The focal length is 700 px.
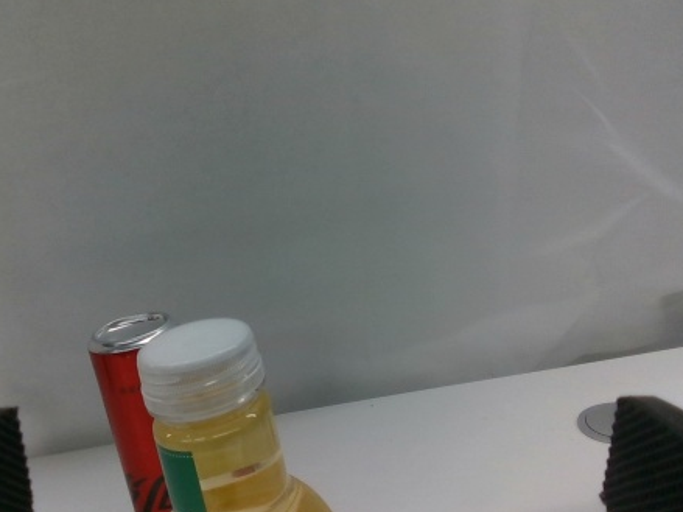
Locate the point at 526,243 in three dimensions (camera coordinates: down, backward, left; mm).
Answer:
(-11, -627, -160)

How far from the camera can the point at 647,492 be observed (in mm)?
110

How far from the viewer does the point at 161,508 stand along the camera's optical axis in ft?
1.450

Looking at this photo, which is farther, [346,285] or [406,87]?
[346,285]

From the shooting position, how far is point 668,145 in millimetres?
624

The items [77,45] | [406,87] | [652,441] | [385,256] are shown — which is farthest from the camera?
[385,256]

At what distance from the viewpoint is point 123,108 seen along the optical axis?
54.6cm

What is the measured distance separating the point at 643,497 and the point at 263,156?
1.599 ft

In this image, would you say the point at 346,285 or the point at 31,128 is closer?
the point at 31,128

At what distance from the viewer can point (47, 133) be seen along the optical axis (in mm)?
543

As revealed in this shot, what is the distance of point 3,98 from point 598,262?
1.692 feet

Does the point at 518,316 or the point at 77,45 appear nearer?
the point at 77,45

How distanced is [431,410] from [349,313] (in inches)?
4.23

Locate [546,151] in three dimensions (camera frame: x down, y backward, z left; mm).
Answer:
(-87, -608, -171)

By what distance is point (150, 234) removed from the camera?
1.892ft

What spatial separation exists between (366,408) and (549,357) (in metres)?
0.183

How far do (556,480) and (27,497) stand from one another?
417 mm

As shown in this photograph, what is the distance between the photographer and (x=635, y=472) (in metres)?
0.113

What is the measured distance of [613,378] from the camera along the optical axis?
0.596m

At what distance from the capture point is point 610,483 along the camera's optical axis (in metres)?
0.122

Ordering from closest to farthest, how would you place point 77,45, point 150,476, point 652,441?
point 652,441 < point 150,476 < point 77,45

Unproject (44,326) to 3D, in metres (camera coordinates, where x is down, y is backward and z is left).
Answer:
(0.060, -0.586, 0.254)

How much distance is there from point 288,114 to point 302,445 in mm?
263
